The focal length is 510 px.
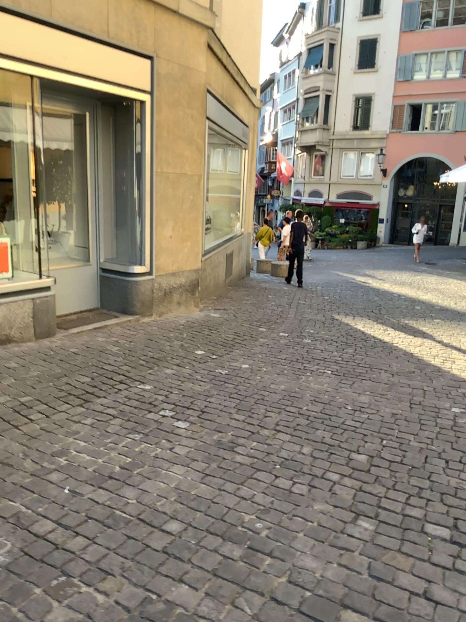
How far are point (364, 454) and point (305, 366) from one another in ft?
5.43

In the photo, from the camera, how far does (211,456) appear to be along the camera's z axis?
2793 mm

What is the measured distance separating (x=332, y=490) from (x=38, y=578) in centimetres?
137

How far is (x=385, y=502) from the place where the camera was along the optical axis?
2447 mm

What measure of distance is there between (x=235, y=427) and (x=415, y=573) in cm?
144

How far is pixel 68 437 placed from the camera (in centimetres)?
290

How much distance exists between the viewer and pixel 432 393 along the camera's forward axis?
4086 mm

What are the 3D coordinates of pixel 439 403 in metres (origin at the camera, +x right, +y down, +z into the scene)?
(1.57, 0.75, 3.89)

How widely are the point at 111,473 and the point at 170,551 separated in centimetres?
66

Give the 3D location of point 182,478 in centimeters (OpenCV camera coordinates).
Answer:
(-25, 86, 254)

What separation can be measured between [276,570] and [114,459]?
1100 mm

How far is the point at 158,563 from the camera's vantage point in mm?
1926

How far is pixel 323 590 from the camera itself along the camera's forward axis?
6.09ft

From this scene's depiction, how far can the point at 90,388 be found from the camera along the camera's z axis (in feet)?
12.0

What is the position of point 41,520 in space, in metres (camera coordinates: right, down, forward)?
(-0.79, 0.90, 2.14)

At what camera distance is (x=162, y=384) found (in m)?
3.87

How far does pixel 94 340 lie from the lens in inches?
191

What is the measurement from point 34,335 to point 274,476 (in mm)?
3052
